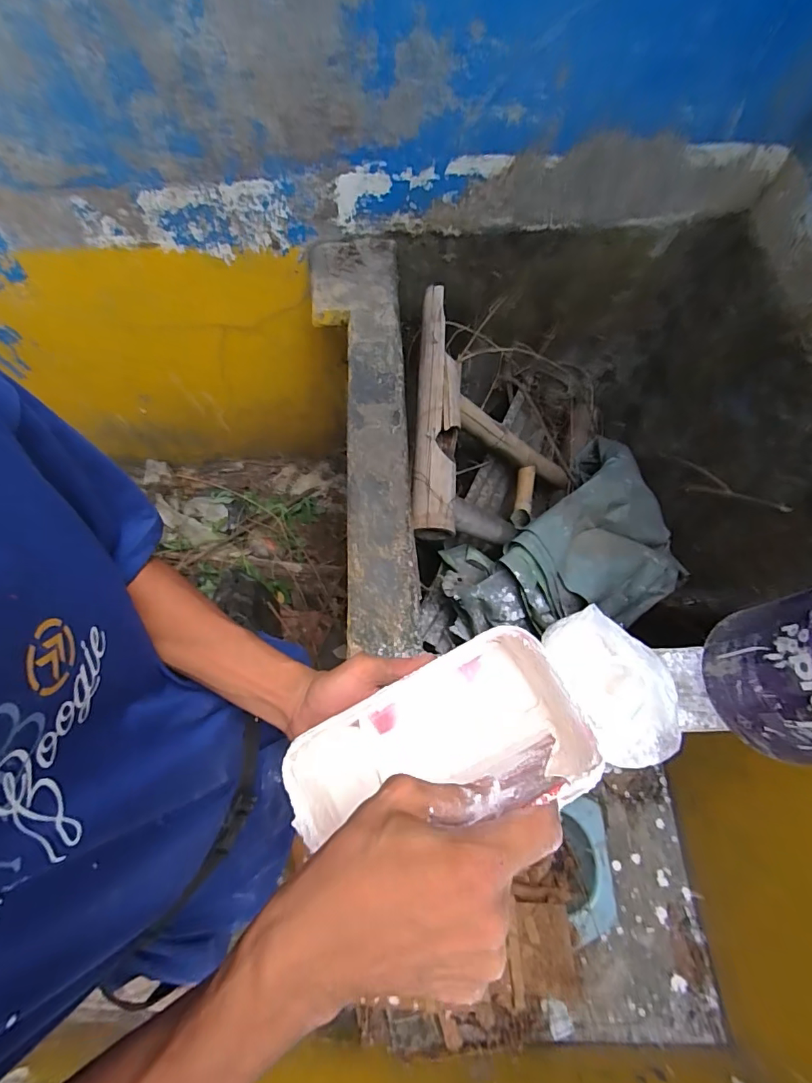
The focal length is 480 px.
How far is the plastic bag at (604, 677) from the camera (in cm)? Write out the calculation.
Endpoints: (577, 612), (661, 764)
Actual size ≈ 19.2 cm
Size in the image = √((661 − 577)² + (764 − 612)²) = 174 px
Depth = focal length × actual size / size in the image = 480 × 19.2 / 174 = 53.0 cm
